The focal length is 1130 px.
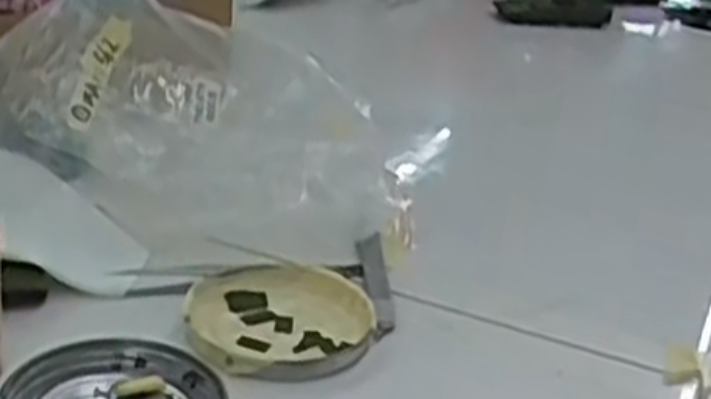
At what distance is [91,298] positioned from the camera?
0.491 metres

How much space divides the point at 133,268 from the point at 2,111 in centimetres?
9.5

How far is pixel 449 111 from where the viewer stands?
1153mm

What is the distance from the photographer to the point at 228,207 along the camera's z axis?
0.557m

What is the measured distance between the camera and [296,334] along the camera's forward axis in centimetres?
47.8

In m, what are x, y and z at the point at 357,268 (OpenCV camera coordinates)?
(0.001, 0.033, 0.540)

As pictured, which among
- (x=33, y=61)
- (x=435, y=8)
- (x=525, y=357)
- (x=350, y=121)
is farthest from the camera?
(x=435, y=8)

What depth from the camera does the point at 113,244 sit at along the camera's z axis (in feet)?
1.698

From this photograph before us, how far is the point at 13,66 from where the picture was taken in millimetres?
533

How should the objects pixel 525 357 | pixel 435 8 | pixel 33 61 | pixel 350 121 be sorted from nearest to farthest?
pixel 525 357 → pixel 33 61 → pixel 350 121 → pixel 435 8

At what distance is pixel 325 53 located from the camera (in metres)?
1.124

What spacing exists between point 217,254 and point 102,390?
0.424ft

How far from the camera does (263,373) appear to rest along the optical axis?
0.443 m

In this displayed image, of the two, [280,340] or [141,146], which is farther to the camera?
[141,146]

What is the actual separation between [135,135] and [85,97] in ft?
0.096

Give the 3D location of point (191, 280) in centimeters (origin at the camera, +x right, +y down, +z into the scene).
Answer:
(-7.3, 3.6, 49.9)

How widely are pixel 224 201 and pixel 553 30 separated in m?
0.573

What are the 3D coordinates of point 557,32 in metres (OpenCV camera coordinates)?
(0.189, -0.156, 1.056)

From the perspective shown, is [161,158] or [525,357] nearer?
[525,357]

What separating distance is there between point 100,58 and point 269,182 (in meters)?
0.103

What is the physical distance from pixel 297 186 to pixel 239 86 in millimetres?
61

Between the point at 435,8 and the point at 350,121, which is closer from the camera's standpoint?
the point at 350,121

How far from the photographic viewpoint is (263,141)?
0.581m
